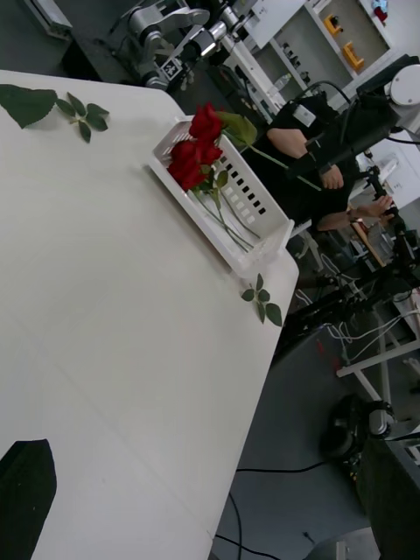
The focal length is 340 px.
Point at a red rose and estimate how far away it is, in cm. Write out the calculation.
Position in the image: (206, 123)
Opposite edges: (200, 140), (214, 110)
Size in the image = sqrt((214 - 200)^2 + (140 - 110)^2) = 33 px
True size ≈ 7.1 cm
Depth = focal length * true size / size in the image = 340 * 7.1 / 33 = 73.2 cm
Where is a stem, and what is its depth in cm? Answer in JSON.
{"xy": [223, 195], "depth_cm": 95.8}
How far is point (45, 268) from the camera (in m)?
0.443
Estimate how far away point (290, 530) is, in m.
1.574
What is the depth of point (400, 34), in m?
4.514
